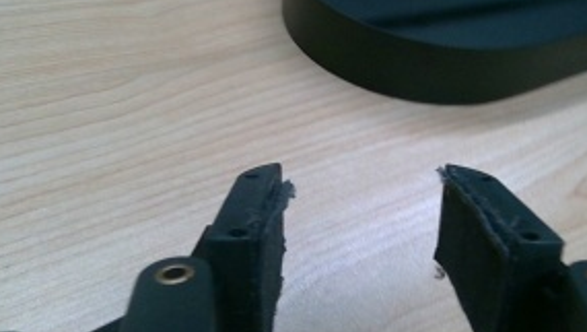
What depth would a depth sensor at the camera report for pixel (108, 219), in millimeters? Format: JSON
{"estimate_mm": 152}

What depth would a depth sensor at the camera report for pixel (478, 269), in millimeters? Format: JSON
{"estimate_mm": 81}

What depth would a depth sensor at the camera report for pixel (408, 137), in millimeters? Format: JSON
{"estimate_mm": 181}

